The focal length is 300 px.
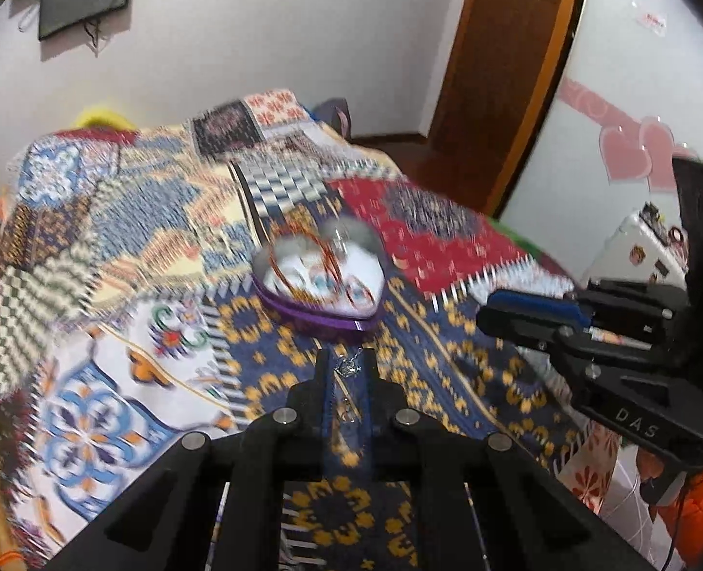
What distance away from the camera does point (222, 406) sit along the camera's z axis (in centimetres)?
16.0

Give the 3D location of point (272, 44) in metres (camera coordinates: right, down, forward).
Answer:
(-0.362, -1.111, 1.008)

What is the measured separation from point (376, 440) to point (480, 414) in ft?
0.419

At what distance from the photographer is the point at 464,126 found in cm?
169.6

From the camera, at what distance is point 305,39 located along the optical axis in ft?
3.501

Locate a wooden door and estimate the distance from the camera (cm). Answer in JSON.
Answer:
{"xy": [502, 78], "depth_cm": 129.0}

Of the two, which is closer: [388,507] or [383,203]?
[388,507]

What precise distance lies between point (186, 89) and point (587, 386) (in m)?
1.475

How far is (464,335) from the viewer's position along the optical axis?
20.2 centimetres

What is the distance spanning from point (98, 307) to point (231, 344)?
0.127m

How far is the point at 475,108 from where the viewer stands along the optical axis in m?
1.561

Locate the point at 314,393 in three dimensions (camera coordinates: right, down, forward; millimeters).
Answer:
(-12, 35, 92)

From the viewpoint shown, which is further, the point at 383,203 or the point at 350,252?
the point at 383,203

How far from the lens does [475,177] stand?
1789mm

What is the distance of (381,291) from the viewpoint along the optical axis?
0.191 meters

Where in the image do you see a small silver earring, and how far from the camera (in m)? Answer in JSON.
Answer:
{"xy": [348, 367], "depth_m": 0.187}

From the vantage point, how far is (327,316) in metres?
0.182

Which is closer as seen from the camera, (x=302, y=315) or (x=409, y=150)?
(x=302, y=315)

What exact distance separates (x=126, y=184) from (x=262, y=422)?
496mm
